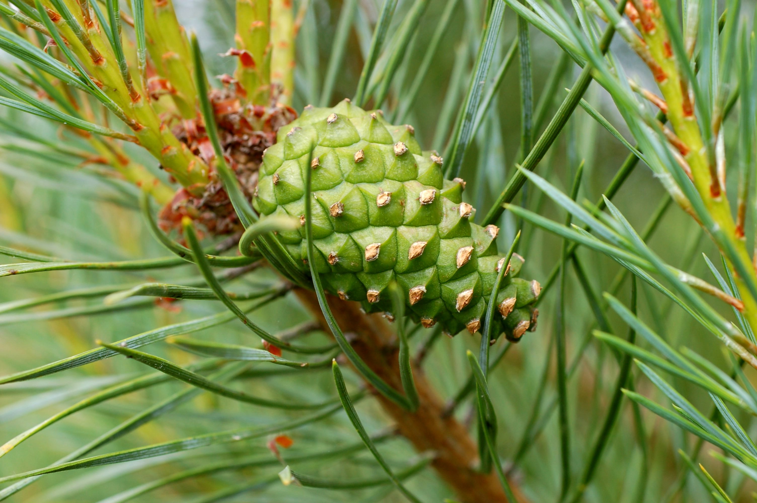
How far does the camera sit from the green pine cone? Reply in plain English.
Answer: Around 10.0 cm.
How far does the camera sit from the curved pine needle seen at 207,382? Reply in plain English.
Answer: Around 10.1 cm.
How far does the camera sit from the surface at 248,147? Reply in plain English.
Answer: Around 11.8 cm.
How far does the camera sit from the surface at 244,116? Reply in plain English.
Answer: Around 12.0 cm.
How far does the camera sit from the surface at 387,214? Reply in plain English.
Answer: Around 9.9 cm.
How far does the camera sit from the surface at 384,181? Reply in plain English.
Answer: Around 10.1 cm.
